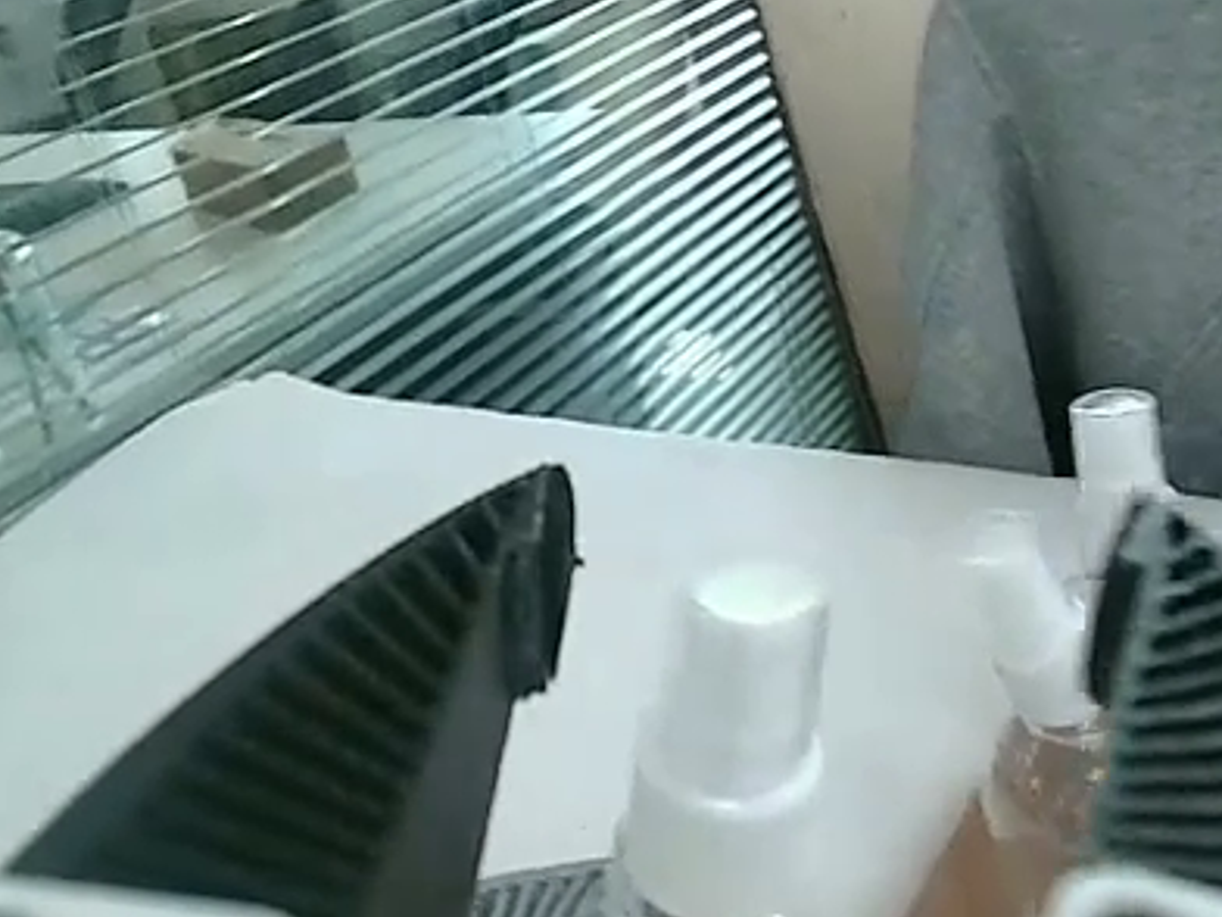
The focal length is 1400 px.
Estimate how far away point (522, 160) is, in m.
1.17
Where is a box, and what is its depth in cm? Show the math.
Position in the image: (250, 173)
Endpoints: (257, 224), (270, 125)
Size in pixels = sqrt((270 - 257)^2 + (224 - 125)^2) = 100 px
Physical size ≈ 6.9 cm
Distance from the camera = focal length * physical size / size in pixels = 1400 * 6.9 / 100 = 96.6 cm
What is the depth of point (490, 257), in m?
1.14
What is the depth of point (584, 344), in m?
1.23
